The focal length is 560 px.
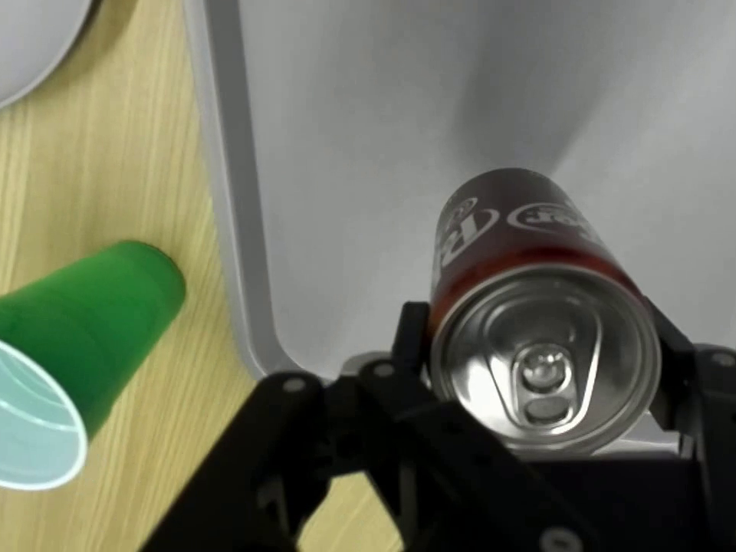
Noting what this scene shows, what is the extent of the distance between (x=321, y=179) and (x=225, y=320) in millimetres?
119

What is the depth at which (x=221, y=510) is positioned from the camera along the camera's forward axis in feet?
0.279

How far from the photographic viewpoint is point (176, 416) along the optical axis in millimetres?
412

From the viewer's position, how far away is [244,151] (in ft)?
0.968

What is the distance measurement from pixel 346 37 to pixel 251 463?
219mm

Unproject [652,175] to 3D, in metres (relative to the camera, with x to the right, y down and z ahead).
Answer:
(0.137, -0.049, 0.259)

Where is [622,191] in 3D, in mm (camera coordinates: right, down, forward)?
(126, -42, 265)

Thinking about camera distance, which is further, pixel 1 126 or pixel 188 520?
pixel 1 126

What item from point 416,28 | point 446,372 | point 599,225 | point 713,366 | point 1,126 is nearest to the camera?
point 713,366

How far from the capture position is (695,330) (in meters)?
0.292

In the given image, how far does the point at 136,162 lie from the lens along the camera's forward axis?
12.65 inches

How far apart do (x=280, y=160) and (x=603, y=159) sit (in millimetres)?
163

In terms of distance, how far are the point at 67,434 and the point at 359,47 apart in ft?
0.787

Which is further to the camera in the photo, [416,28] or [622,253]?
[622,253]

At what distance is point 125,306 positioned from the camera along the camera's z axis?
0.298 m

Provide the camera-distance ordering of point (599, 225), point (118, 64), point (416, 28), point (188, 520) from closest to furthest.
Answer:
point (188, 520)
point (416, 28)
point (599, 225)
point (118, 64)

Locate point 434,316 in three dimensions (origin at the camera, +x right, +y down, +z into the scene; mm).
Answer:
(17, 10, 140)

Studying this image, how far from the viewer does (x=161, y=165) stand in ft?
1.045

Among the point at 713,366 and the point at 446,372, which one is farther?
the point at 446,372

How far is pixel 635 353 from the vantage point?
128 millimetres

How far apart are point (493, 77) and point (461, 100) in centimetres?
1.8

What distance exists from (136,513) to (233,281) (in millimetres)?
266

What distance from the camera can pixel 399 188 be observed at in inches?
11.47
